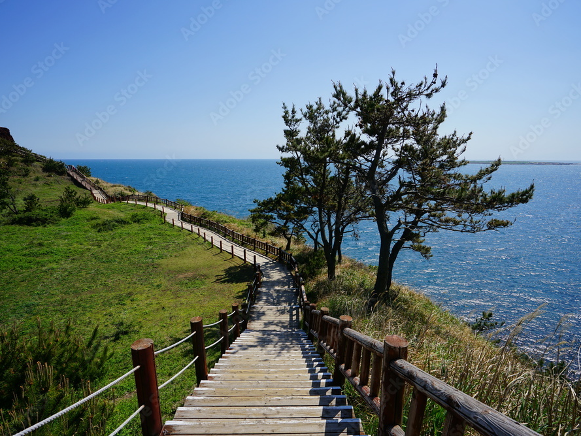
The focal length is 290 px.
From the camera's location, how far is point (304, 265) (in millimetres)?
19707

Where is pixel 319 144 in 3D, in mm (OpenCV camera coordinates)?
(1576, -3970, 15561)

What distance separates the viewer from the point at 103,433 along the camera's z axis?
5.03 meters

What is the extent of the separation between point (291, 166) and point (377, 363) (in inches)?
582

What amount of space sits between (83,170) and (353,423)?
67.9 m

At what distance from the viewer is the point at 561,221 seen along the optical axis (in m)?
50.8

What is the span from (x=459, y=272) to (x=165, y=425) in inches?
1168

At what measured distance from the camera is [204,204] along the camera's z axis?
6754 cm

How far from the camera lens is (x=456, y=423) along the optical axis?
209 centimetres

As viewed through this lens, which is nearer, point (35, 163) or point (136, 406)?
point (136, 406)

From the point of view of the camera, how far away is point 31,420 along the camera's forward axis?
15.0ft

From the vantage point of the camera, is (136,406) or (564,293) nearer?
(136,406)

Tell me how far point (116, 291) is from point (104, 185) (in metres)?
47.1

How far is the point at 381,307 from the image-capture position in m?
10.6

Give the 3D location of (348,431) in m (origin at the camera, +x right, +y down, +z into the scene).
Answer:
(0.65, 2.38, 3.25)

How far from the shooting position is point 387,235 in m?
15.0

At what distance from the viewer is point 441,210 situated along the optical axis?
531 inches

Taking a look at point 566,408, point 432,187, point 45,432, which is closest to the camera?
point 566,408

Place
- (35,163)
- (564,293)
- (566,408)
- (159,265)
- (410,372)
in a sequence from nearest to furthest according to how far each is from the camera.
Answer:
1. (410,372)
2. (566,408)
3. (159,265)
4. (564,293)
5. (35,163)

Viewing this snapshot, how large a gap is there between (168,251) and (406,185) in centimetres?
1664

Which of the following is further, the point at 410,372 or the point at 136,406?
the point at 136,406

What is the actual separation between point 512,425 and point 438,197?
12.9 metres

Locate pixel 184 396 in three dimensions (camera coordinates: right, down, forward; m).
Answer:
(-2.52, 4.25, 6.84)
